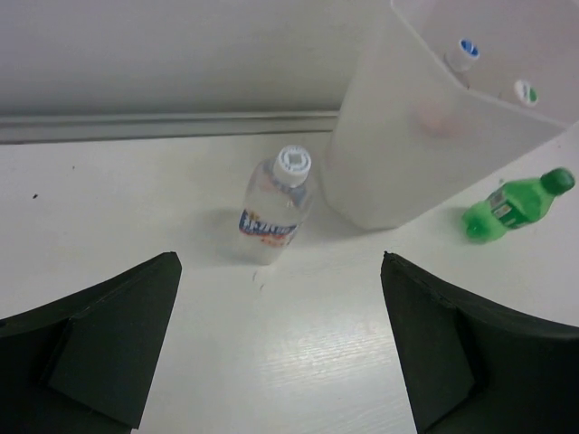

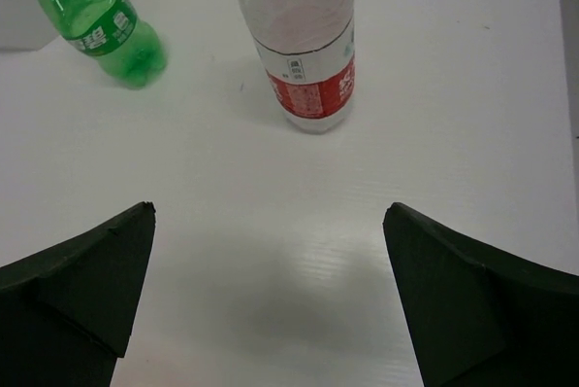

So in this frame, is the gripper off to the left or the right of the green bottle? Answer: right
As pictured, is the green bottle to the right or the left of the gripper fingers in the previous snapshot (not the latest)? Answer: right
